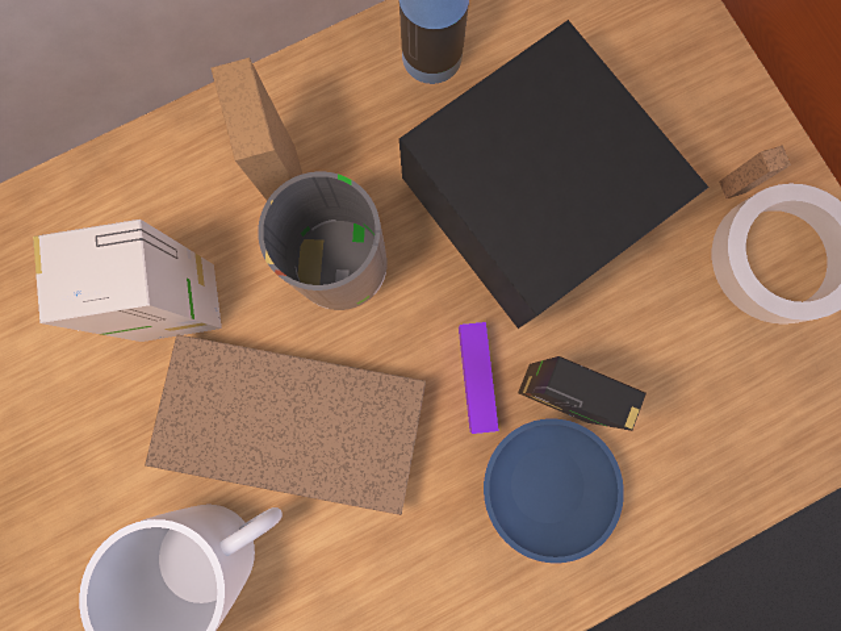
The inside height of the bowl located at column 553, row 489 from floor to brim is 1.9 centimetres.
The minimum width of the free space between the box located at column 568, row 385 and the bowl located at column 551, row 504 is 0.5 centimetres.
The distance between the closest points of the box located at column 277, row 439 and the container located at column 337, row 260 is 4.0 centimetres.
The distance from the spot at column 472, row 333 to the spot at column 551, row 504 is 13.6 centimetres.
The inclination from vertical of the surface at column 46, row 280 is 90 deg.
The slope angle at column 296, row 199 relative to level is 89 deg.
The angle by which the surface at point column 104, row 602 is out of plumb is 3 deg.
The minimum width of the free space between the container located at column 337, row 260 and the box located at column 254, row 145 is 0.6 centimetres.
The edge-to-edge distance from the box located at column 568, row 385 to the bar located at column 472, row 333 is 2.0 centimetres.
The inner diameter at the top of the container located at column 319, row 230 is 6.9 centimetres.
